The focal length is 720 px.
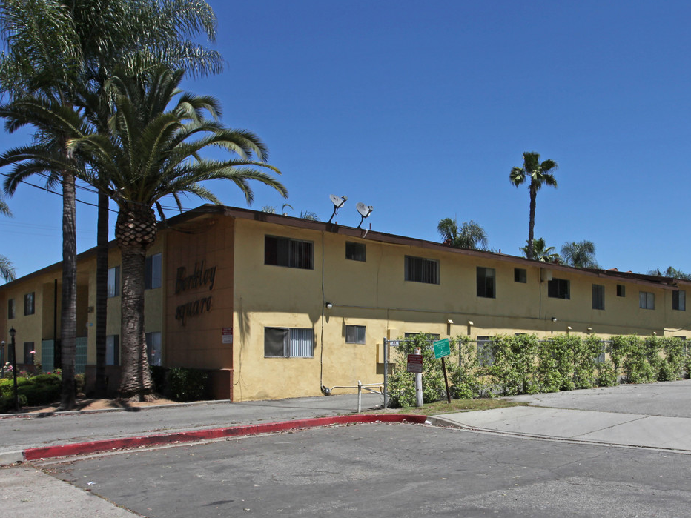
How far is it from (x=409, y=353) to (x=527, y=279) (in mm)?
13509

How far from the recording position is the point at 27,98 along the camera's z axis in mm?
18174

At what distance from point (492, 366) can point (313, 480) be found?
10164mm

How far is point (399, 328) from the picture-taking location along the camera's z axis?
24165mm

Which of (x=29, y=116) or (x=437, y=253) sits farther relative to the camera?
(x=437, y=253)

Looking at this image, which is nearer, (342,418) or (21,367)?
(342,418)

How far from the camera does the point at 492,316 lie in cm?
2720

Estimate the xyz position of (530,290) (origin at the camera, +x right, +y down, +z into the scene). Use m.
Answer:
(7.52, 1.30, 28.71)

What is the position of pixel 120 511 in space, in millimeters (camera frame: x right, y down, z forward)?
(-2276, 2571, 7486)

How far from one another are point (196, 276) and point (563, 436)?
528 inches

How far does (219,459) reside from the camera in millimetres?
10626

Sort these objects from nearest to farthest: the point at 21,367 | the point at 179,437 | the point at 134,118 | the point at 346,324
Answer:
the point at 179,437 < the point at 134,118 < the point at 346,324 < the point at 21,367

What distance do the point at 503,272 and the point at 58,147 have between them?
1631cm

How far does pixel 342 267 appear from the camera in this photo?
22.9 m

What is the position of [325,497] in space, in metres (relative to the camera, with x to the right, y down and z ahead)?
(-0.22, 2.59, 7.82)

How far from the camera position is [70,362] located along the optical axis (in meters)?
19.6

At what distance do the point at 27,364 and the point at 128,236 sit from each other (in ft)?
72.1

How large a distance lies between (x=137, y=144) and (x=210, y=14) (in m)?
5.45

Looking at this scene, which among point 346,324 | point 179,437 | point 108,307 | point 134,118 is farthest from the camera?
point 108,307

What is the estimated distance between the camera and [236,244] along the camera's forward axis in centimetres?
2056

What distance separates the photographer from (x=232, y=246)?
67.6ft

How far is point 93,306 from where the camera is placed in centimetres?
3038

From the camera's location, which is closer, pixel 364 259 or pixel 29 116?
pixel 29 116
